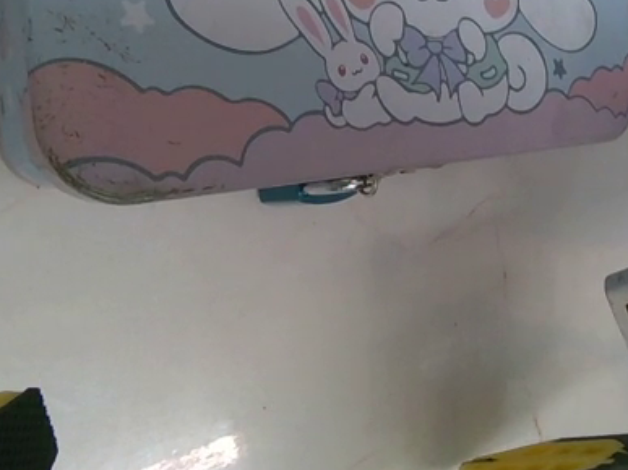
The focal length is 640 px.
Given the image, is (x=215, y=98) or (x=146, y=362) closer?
(x=215, y=98)

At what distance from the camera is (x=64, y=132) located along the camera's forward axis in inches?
4.20

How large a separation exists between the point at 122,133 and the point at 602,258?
0.268 m

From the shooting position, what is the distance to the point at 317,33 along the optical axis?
0.429ft

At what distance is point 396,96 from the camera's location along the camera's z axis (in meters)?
0.143

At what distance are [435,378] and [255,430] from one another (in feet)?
0.259

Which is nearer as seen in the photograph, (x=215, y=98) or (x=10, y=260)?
(x=215, y=98)

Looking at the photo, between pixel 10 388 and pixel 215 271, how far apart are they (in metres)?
0.063

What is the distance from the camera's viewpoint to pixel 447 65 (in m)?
0.150

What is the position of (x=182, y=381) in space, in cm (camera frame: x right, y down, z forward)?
(-4.0, 4.4, 20.0)

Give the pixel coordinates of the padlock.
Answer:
[315,188]

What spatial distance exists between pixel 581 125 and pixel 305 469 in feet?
0.477

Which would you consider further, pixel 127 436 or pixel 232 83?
pixel 127 436

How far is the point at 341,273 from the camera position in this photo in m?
0.228

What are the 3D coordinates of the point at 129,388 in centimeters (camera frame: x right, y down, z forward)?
(-5.3, 4.4, 19.2)

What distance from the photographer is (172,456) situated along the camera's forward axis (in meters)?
0.200

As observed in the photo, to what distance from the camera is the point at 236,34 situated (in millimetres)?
121

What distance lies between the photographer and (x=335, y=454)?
23.2 centimetres
